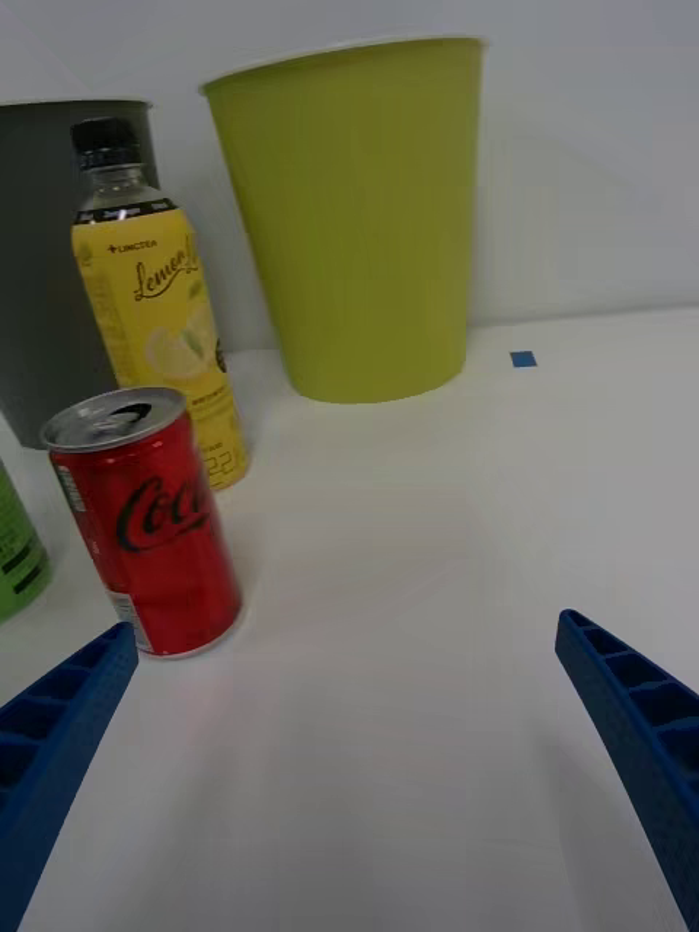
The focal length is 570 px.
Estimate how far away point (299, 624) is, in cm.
25.3
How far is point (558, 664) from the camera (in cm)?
21.7
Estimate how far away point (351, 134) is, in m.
0.350
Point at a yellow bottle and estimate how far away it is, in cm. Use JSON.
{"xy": [159, 334], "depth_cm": 30.6}
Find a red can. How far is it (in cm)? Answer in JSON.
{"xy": [143, 524], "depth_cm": 20.5}
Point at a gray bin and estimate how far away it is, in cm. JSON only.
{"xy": [44, 277], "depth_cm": 38.2}
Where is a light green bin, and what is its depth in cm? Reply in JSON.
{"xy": [364, 219], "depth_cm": 38.1}
